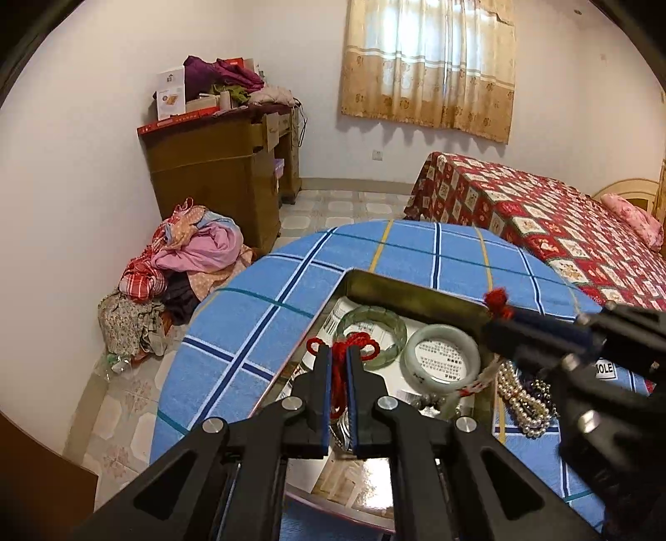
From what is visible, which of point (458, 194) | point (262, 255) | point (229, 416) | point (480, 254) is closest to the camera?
point (229, 416)

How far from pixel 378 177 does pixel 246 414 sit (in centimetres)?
227.2

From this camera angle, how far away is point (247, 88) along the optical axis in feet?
3.47

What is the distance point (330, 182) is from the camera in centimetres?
214.6

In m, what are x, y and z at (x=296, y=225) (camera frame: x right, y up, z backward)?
(-0.268, 0.415, -1.678)

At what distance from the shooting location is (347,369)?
100 millimetres

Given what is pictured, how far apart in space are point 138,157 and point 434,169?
1467 millimetres

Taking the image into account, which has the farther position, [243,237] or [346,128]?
[346,128]

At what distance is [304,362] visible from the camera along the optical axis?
20.0 cm

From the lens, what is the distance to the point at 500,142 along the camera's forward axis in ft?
5.44

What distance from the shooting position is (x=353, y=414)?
0.249ft

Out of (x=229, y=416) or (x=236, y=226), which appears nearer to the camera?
(x=229, y=416)

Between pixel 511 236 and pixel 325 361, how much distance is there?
2.180 feet

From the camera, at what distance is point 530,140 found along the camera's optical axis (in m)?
1.59

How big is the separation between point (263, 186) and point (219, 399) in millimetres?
1145

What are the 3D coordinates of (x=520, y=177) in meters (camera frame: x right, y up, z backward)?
(0.961, 0.572, -0.984)

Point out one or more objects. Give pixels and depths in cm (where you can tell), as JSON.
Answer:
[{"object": "curtained window", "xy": [429, 63]}, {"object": "wooden cabinet", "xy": [217, 175], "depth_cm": 97.6}, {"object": "blue checked tablecloth", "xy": [267, 316], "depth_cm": 24.4}, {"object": "red knotted cord", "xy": [354, 339]}, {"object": "metal tray", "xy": [400, 287], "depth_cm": 23.9}]

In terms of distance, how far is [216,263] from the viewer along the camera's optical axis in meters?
0.98
